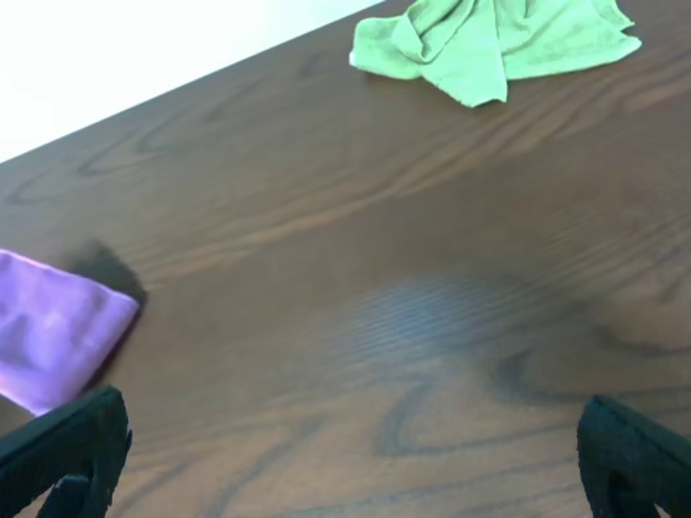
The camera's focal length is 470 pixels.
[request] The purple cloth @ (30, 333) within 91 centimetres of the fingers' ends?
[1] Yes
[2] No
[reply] 1
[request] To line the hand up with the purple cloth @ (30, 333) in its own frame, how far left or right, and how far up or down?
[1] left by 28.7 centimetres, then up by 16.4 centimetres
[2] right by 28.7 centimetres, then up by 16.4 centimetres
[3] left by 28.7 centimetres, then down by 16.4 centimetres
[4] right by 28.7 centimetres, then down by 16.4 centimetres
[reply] 3
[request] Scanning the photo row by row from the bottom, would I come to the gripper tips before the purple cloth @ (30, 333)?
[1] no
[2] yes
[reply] 2
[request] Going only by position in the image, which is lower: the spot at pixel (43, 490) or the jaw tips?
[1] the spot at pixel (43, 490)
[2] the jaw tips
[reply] 1
